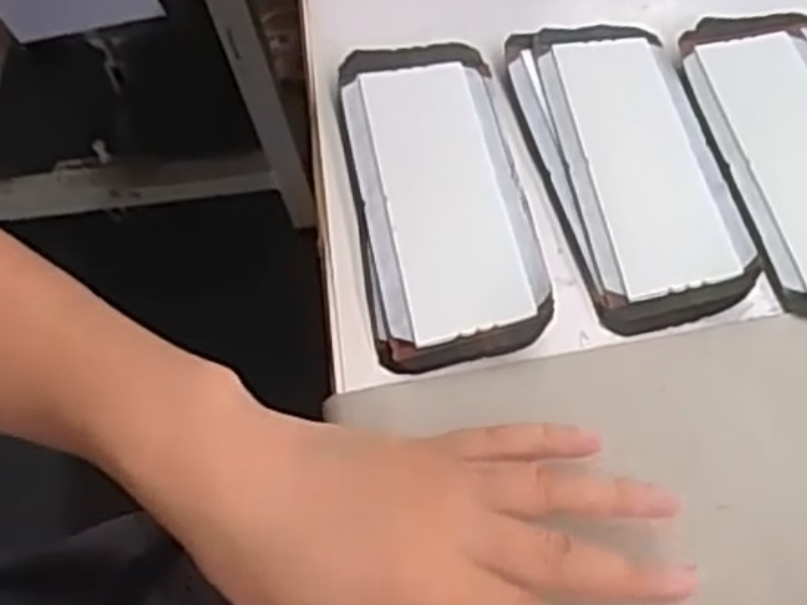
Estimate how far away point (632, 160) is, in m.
0.461
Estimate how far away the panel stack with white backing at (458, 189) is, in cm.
45.1
